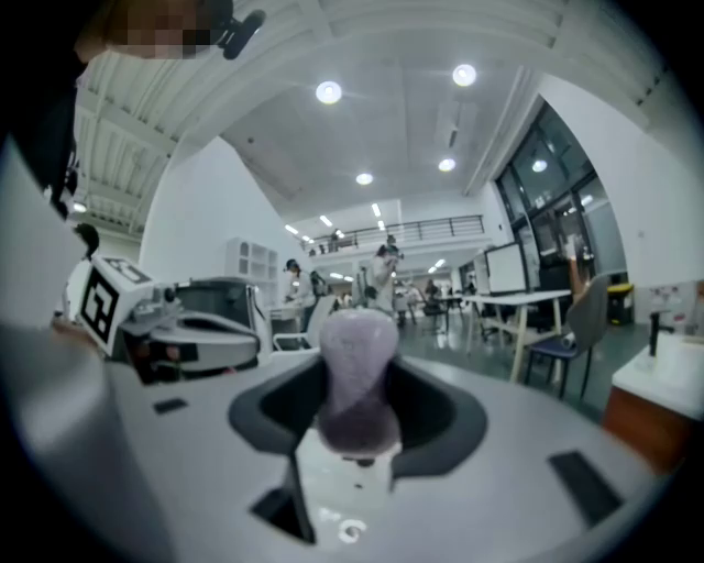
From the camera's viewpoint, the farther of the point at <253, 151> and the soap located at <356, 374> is the point at <253, 151>.
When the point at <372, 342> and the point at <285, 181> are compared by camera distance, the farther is the point at <285, 181>.
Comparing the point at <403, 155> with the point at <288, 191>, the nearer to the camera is the point at <403, 155>.
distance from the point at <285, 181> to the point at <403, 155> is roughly 4.50 m
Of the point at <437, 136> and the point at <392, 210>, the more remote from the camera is the point at <392, 210>.
